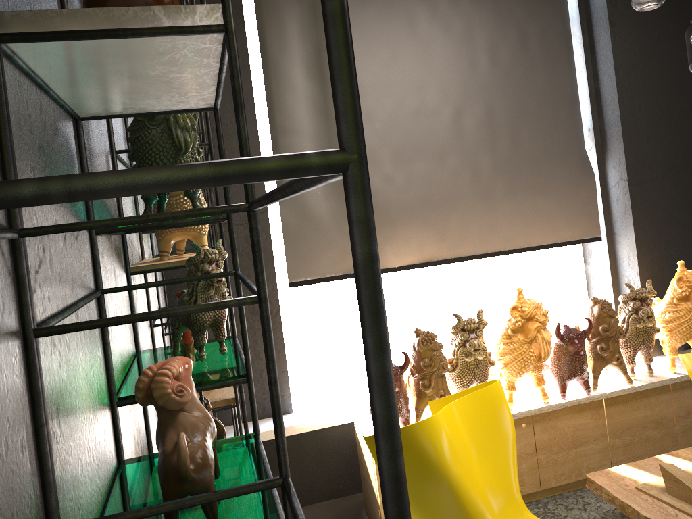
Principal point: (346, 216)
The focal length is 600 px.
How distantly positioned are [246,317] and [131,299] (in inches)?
75.2

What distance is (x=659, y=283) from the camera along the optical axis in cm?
394

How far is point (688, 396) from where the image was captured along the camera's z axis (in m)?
3.51

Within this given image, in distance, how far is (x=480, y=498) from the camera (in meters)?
2.31

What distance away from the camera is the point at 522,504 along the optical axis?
95.7 inches

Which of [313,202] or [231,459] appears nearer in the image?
[231,459]

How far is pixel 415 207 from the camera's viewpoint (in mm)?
3755

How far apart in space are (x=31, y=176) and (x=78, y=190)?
63cm

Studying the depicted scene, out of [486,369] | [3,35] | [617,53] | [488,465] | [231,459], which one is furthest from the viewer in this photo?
[617,53]

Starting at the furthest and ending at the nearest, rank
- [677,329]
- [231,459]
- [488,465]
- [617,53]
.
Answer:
1. [617,53]
2. [677,329]
3. [488,465]
4. [231,459]

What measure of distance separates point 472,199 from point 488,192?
0.13m

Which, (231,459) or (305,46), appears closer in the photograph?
(231,459)

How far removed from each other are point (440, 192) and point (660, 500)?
6.55 ft

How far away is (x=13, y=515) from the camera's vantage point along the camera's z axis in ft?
1.85

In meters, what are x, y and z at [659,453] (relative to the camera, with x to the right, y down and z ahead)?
(1.81, 1.37, 3.45)

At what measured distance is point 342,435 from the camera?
3621 mm

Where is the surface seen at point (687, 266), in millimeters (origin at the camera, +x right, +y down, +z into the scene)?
(2287, 337, 4001)

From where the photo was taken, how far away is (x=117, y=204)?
1626 millimetres

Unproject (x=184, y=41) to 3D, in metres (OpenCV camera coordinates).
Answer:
(-0.21, -0.23, 0.77)

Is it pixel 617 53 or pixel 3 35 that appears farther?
pixel 617 53

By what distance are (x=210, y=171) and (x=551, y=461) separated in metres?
3.54

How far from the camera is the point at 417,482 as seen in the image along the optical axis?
89.5 inches

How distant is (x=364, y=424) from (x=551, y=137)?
7.33 ft
